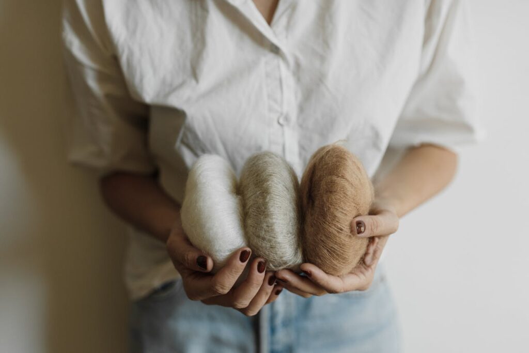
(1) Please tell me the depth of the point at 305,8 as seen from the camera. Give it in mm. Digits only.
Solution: 802
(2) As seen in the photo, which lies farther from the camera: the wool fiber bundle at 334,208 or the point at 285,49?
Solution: point at 285,49
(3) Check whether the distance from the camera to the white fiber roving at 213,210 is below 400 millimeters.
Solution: no
